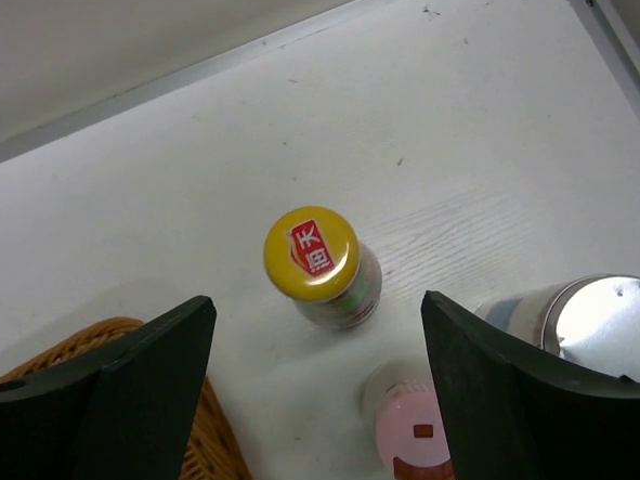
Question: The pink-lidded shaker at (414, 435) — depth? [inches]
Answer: about 7.9in

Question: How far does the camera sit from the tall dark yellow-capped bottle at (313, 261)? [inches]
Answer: about 5.2in

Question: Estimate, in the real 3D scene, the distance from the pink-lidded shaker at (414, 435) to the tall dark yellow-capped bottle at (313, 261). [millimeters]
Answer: about 121mm

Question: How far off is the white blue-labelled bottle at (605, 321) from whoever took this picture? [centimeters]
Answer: about 16.5cm

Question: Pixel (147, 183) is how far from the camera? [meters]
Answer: about 0.365m

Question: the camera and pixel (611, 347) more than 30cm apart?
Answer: no

